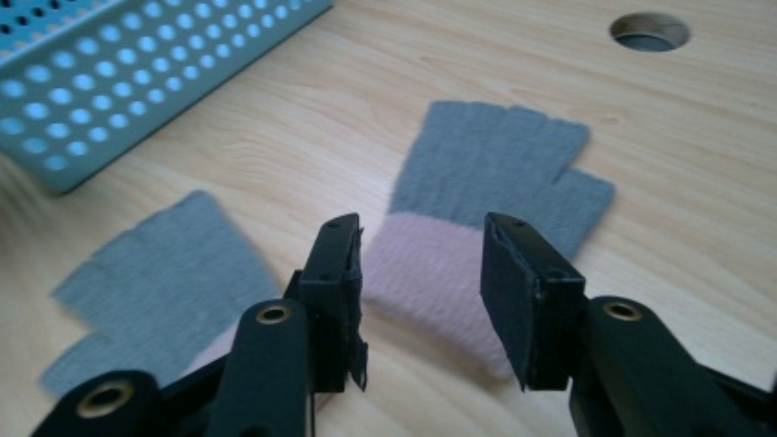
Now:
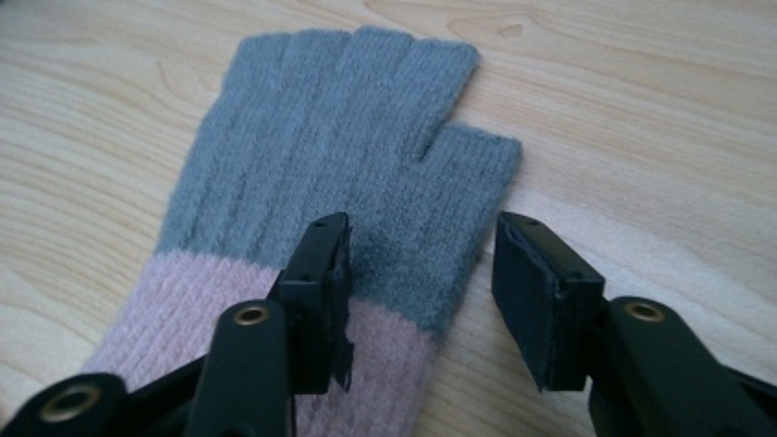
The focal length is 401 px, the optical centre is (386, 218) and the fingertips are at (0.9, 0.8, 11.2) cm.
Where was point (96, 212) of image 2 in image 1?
[336, 189]
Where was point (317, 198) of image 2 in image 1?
[492, 195]
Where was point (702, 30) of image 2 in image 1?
[740, 138]
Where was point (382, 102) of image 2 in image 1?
[529, 150]
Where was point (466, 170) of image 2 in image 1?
[581, 193]
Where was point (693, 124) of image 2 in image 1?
[727, 192]
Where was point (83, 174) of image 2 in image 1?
[326, 166]
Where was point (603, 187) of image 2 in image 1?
[664, 219]
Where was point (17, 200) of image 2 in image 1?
[284, 175]
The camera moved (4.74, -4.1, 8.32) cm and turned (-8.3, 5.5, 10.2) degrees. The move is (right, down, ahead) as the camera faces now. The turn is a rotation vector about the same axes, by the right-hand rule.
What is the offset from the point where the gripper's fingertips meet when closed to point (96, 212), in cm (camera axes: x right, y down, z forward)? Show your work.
In image 1: (336, 189)
Lens distortion: small
Corrected for the turn = (336, 189) rotated by (8.3, -5.5, -10.2) degrees = (285, 142)
Parallax in x = 285 - 96 = 189 px
Pixels from centre = 285 - 386 = -101 px
Depth = (focal length * move right - pixels from centre * move ahead) / parallax = (401 * 4.74 - (-101) * 8.32) / 189 = (1900.74 - (-840.32)) / 189 = 2741.06 / 189 = 14.5 cm
Right of the camera = (x - centre x) * depth / focal length = (96 - 386) * 14.5 / 401 = -10.5 cm
Down from the camera = (y - centre y) * depth / focal length = (212 - 218) * 14.5 / 401 = -0.2 cm
Offset = (right, down, depth) - fingertips = (-10.5, -0.2, 14.5) - (0.9, 0.8, 11.2) = (-11.4, -1.0, 3.3) cm
Would the fingertips close on that exact spot? no
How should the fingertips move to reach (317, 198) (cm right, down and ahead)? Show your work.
In image 1: (492, 195)
Lens distortion: small
Corrected for the turn = (492, 195) rotated by (8.3, -5.5, -10.2) degrees = (443, 122)
Parallax in x = 443 - 317 = 126 px
Pixels from centre = 443 - 386 = 57 px
Depth = (focal length * move right - pixels from centre * move ahead) / parallax = (401 * 4.74 - 57 * 8.32) / 126 = (1900.74 - 474.24) / 126 = 1426.5 / 126 = 11.3 cm
Right of the camera = (x - centre x) * depth / focal length = (317 - 386) * 11.3 / 401 = -1.9 cm
Down from the camera = (y - centre y) * depth / focal length = (198 - 218) * 11.3 / 401 = -0.6 cm
Offset = (right, down, depth) - fingertips = (-1.9, -0.6, 11.3) - (0.9, 0.8, 11.2) = (-2.8, -1.4, 0.1) cm
Would the fingertips close on that exact spot? maybe
